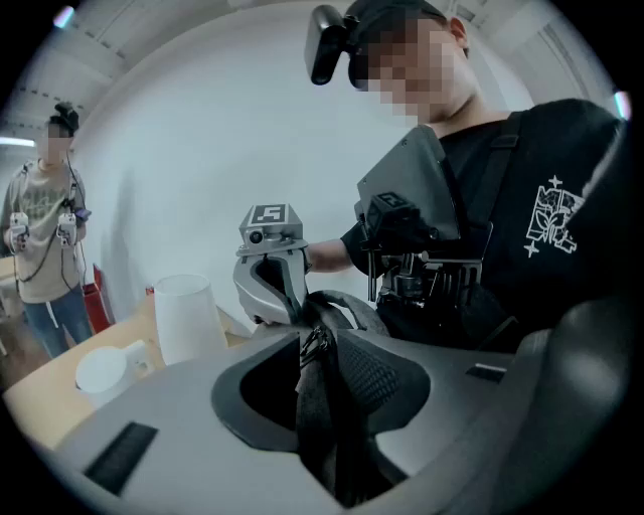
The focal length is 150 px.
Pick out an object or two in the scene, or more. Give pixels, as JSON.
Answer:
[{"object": "small metal ring", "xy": [314, 342]}]

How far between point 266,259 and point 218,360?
0.455 feet

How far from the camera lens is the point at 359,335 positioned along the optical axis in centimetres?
9.5

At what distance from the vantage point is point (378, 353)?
68mm

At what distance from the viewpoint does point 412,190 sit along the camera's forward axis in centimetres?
9.3

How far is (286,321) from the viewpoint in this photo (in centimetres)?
12.9

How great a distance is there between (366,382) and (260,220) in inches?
8.65

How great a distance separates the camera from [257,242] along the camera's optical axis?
0.198 meters

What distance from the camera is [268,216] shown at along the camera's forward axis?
0.717 ft

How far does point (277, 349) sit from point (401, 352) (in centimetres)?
6.9

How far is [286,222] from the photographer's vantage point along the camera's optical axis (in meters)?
0.211

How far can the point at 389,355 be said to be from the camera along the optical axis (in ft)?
0.211

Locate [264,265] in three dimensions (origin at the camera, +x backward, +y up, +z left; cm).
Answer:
(-18.7, -1.2, 7.2)

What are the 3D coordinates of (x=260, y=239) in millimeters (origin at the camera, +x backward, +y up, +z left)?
(-198, 22, 82)
